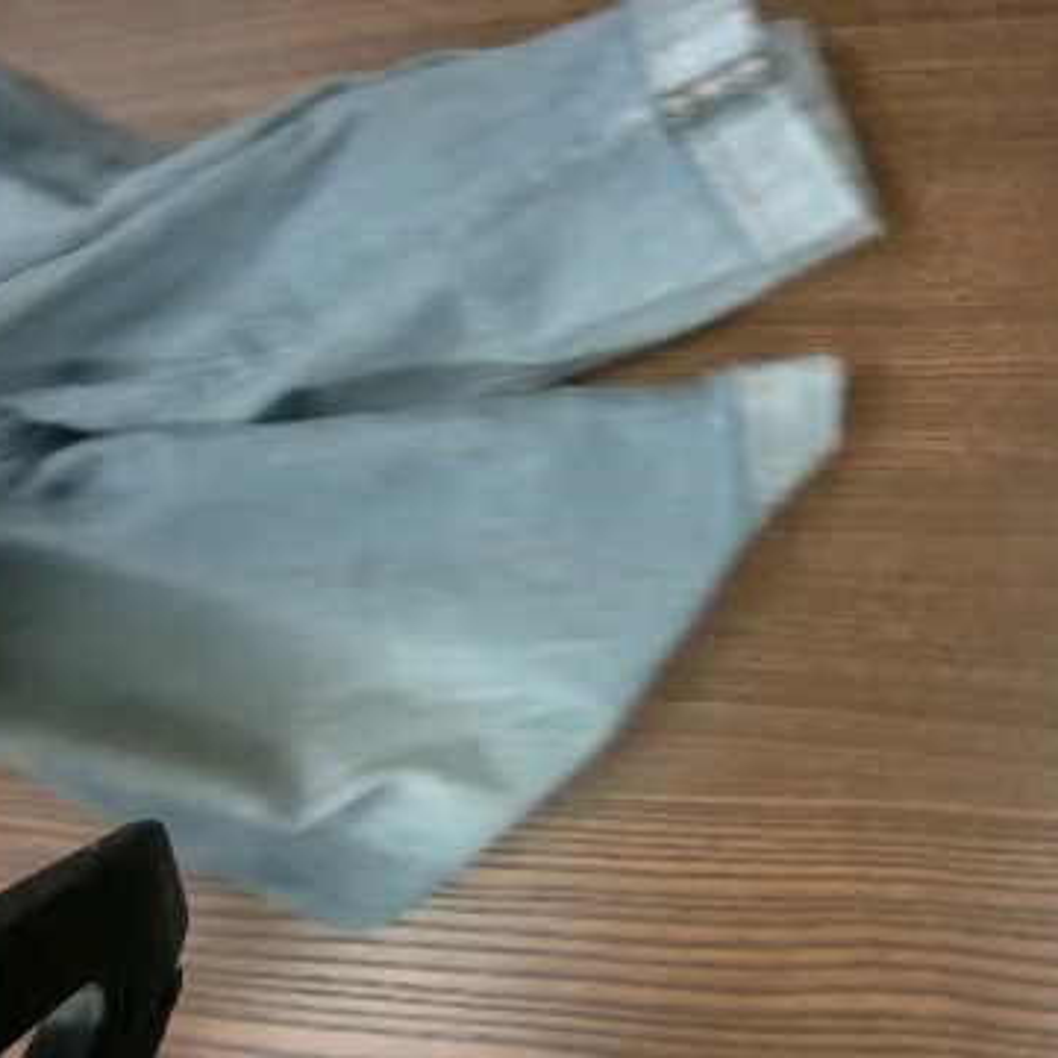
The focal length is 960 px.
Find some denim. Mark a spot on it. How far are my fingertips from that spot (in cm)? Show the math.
Where the fingertips would meet: pixel (655, 876), depth ~ 9.5 cm
Denim: pixel (207, 545), depth ~ 36.8 cm
Forward = object depth - fingertip depth = 36.8 - 9.5 = 27.3 cm
Right of the fingertips ~ -17.4 cm
Down from the fingertips ~ -2.7 cm
Distance = sqrt(forward**2 + right**2 + down**2) = sqrt(27.3**2 + (-17.4)**2 + (-2.7)**2) = 32.5 cm
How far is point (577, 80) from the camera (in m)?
0.330
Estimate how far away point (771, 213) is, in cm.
32.9
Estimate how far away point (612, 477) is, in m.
0.342
